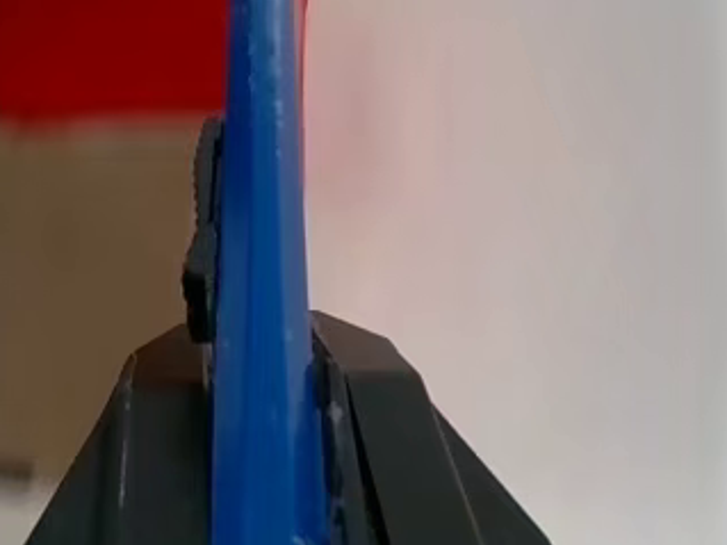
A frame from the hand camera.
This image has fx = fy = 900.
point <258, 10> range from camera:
3.2 inches
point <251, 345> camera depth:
2.6 inches
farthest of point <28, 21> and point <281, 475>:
point <28, 21>
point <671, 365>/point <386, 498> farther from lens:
point <671, 365>
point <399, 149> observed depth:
7.4 inches
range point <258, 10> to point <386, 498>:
1.8 inches
